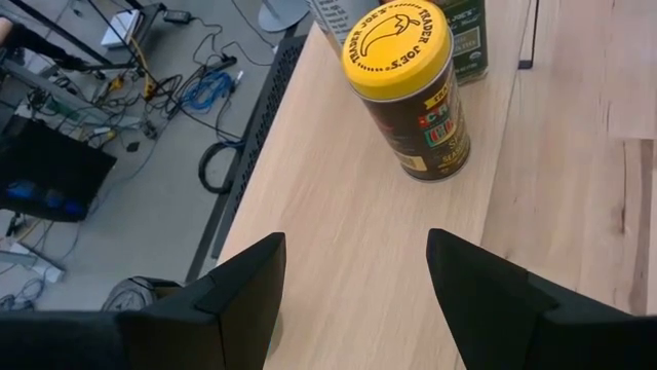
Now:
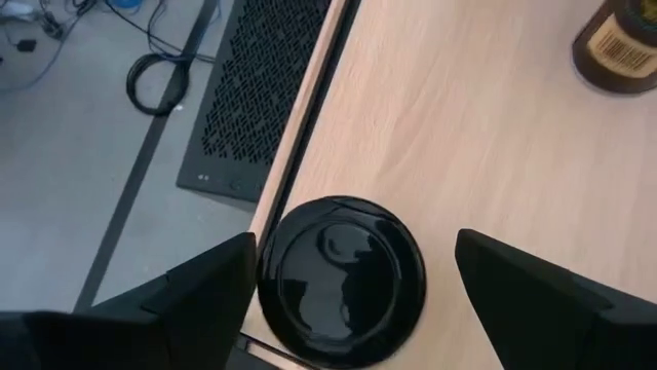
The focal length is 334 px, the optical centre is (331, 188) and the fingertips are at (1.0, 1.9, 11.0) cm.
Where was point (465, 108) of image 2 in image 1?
[326, 200]
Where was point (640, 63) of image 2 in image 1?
[412, 163]
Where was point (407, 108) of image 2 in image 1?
[290, 202]
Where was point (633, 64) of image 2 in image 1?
[411, 164]
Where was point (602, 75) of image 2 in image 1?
[409, 170]
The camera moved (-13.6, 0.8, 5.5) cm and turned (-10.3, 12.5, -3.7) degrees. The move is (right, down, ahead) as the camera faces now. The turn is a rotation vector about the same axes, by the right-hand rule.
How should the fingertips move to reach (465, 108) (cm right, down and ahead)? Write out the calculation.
Match in image 1: (326, 200)
Lens distortion: small
Corrected for the turn = (326, 200) rotated by (10.3, -12.5, 3.7) degrees = (252, 136)
Shift in x = 252 - 465 = -213 px
Pixels from centre = 252 - 331 = -79 px
Depth = (focal length · move right - pixels from centre · move ahead) / shift = (334 · (-13.6) - (-79) · 5.5) / (-213) = (-4542.4 - (-434.5)) / (-213) = -4107.9 / (-213) = 19.3 cm
Right of the camera = (x - centre x) · depth / focal length = (465 - 331) · 19.3 / 334 = 7.7 cm
Down from the camera = (y - centre y) · depth / focal length = (108 - 188) · 19.3 / 334 = -4.6 cm
Offset = (right, down, depth) - fingertips = (7.7, -4.6, 19.3) - (1.0, 1.9, 11.0) = (6.7, -6.5, 8.3) cm
Would closing now pinch that exact spot? no
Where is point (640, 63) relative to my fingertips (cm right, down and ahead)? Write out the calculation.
Match in image 1: (412, 163)
Lens distortion: small
Corrected for the turn = (412, 163) rotated by (10.3, -12.5, 3.7) degrees = (342, 106)
Shift in x = 342 - 640 = -298 px
Pixels from centre = 342 - 331 = 11 px
Depth = (focal length · move right - pixels from centre · move ahead) / shift = (334 · (-13.6) - 11 · 5.5) / (-298) = (-4542.4 - 60.5) / (-298) = -4602.9 / (-298) = 15.4 cm
Right of the camera ≈ 14.4 cm
Down from the camera ≈ -5.8 cm
Offset = (right, down, depth) - fingertips = (14.4, -5.8, 15.4) - (1.0, 1.9, 11.0) = (13.4, -7.7, 4.4) cm
Would closing now pinch that exact spot? no
